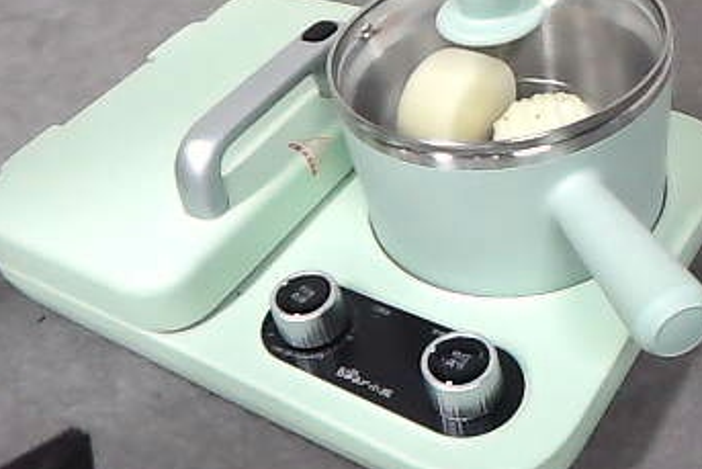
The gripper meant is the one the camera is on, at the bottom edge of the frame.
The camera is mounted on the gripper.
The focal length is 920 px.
The Euclidean distance from the gripper fingertips to the smooth bun at <459, 95> is 33.2 cm.
